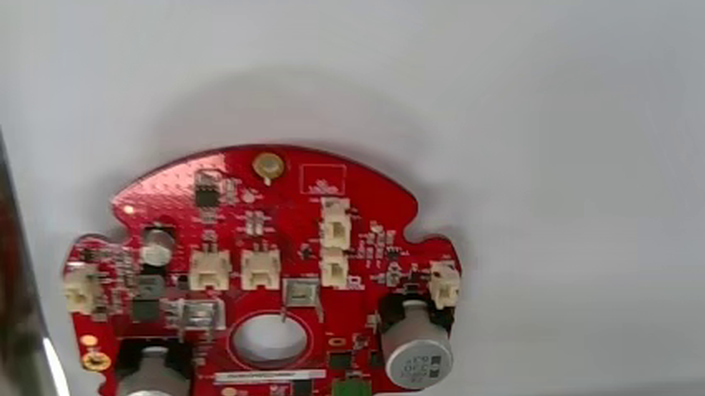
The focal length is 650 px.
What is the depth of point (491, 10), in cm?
14.8
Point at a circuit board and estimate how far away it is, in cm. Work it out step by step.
Location: (194, 255)
Edge pixels: (77, 337), (451, 246)
Span in pixels = sqrt((451 - 77)^2 + (337 - 246)^2) = 385 px
Physical span: about 9.1 cm
Distance = focal length * physical span / span in pixels = 650 * 9.1 / 385 = 15.4 cm
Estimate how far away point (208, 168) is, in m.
0.135
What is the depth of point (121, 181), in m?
0.148
